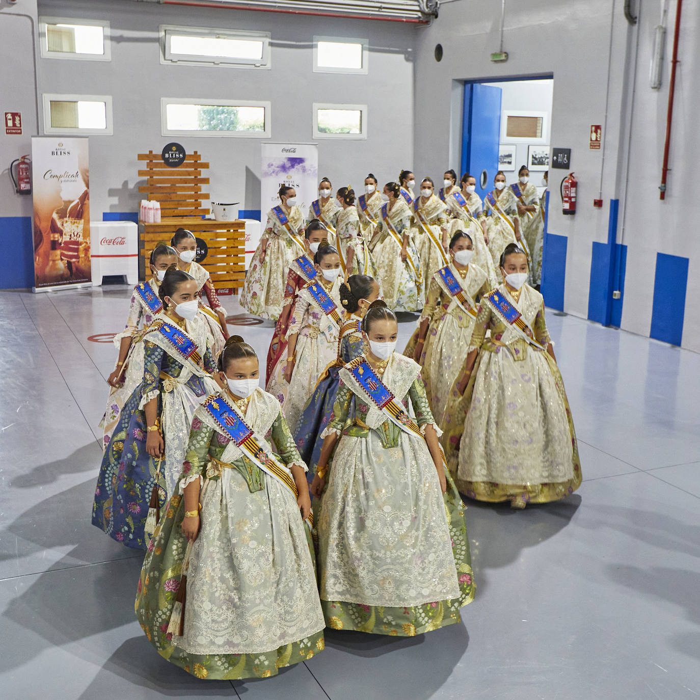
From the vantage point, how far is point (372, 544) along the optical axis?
3.12 metres

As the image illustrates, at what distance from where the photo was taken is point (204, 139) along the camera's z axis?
465 inches

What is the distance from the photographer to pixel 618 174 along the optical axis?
29.3 feet

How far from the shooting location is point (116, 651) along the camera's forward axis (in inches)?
129

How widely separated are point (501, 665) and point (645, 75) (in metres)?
7.05

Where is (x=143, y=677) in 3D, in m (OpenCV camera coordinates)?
(-0.77, 1.22, 3.13)

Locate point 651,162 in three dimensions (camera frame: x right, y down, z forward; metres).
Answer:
(3.05, -1.90, 8.52)

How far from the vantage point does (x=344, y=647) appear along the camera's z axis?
3.31 m

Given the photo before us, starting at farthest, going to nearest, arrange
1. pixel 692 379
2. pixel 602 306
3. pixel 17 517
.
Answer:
pixel 602 306, pixel 692 379, pixel 17 517

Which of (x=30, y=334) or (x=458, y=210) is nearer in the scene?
(x=30, y=334)

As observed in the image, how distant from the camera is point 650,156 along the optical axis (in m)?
8.52

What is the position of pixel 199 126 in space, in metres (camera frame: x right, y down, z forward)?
(-2.11, -3.14, 11.78)

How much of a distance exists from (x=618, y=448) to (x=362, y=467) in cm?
294

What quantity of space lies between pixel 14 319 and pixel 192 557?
6.91m

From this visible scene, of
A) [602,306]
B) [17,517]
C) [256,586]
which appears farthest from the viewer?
[602,306]

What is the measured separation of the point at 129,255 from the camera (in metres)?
11.0

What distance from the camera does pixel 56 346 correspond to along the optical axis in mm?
7891

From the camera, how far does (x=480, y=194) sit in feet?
41.9

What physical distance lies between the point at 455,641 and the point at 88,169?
9.08 meters

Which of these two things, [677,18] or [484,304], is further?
[677,18]

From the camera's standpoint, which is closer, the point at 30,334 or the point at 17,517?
the point at 17,517

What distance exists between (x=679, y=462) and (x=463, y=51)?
8.06 meters

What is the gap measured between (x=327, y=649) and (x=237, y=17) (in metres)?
10.3
